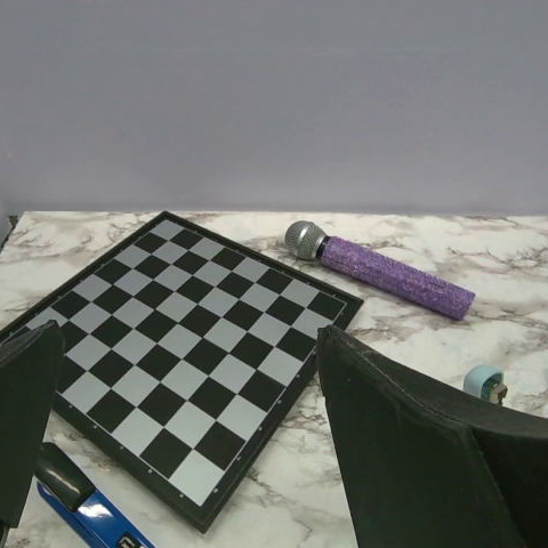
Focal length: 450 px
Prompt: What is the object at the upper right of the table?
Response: A purple glittery microphone

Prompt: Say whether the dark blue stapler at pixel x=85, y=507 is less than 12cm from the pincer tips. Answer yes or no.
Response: no

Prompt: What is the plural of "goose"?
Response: Geese

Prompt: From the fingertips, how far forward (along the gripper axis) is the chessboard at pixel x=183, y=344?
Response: 18.1cm

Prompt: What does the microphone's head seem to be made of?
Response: It seems to be made of metal mesh.

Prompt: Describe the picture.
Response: A checkered board, a sparkly purple microphone, a blue and black tool and a small light blue object lie on a marble-patterned surface, with dark gripper fingers in the foreground.

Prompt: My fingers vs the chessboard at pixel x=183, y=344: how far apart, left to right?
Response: left 2.0cm

